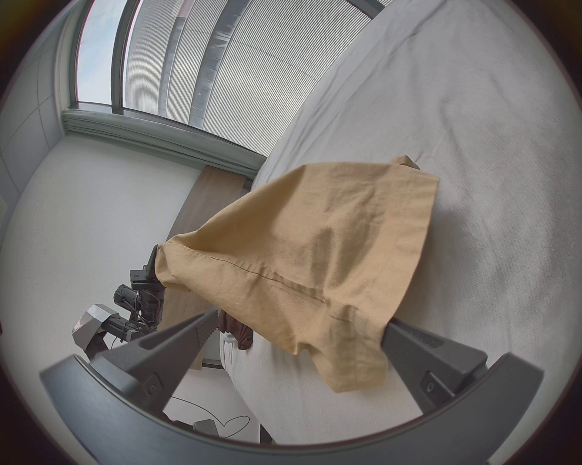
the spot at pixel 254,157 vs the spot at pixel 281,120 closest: The spot at pixel 281,120
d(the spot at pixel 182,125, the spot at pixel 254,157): 73 cm
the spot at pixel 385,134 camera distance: 19 cm
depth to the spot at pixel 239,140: 120 cm
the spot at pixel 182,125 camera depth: 103 cm
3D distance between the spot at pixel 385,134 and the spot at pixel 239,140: 134 cm
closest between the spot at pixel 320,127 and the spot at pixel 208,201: The spot at pixel 320,127
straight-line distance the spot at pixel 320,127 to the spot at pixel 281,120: 85 cm
